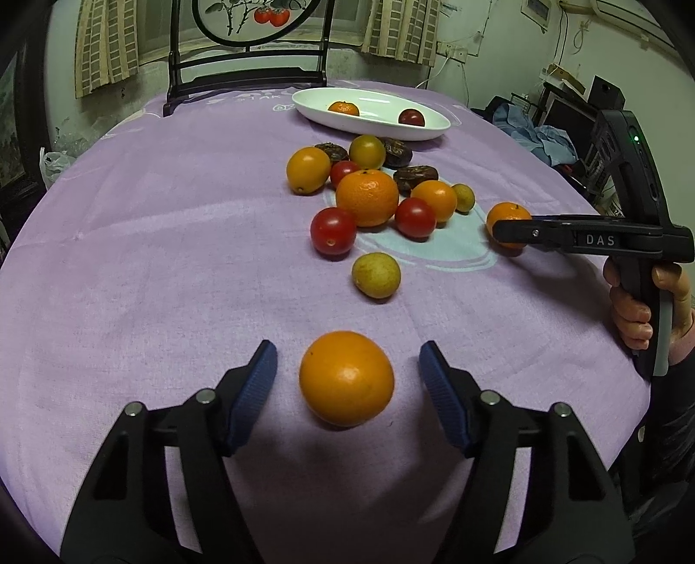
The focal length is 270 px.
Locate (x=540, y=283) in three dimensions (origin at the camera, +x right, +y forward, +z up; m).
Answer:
(0.155, 0.175, -0.006)

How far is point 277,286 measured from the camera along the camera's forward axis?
14.3 cm

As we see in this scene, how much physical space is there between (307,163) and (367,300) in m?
0.118

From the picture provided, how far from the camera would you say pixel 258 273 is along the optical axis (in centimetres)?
14.8

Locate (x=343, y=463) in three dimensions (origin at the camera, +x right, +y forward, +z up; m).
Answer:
(-0.002, 0.088, -0.075)

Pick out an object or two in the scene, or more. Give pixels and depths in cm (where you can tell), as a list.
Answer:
- smooth orange fruit [346,378]: 8.5 cm
- dark red fruit [412,117]: 31.3 cm
- white oval plate [304,102]
- dark chair [248,74]: 42.7 cm
- small tangerine [343,107]: 29.3 cm

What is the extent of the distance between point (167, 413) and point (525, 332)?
188 mm

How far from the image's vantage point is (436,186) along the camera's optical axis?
190mm

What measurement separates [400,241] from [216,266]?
0.122 meters

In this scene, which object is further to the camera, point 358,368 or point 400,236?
point 400,236

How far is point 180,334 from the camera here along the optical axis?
0.114 m

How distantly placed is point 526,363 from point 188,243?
0.225 meters

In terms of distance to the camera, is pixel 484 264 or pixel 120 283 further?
pixel 484 264

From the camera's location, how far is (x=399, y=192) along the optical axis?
8.91 inches

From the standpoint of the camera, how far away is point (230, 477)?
0.076m

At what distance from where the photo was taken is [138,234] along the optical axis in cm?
15.3

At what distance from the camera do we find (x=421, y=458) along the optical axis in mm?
90

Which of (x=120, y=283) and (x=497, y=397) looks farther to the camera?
(x=120, y=283)
